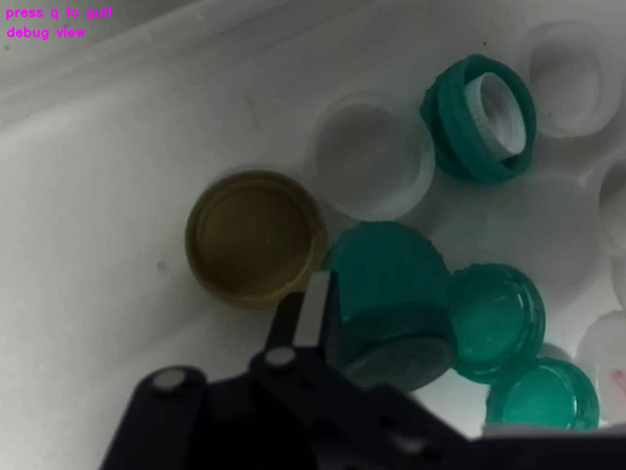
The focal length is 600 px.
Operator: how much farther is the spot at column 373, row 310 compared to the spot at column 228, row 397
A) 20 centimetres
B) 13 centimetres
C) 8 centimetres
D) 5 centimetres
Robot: D
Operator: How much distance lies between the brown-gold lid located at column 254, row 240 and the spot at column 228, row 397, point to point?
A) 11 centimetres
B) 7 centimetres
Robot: B
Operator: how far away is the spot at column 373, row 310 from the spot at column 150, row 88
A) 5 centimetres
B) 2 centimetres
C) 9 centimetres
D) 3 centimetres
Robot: C
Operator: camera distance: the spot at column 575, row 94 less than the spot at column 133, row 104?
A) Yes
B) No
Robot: B
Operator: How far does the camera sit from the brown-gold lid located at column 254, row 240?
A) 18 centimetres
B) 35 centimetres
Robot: A
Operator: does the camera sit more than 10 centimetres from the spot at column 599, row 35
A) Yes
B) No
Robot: A
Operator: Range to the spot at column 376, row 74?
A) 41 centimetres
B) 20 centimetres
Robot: B
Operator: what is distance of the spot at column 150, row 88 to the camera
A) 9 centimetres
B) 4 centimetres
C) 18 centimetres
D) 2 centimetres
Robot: C
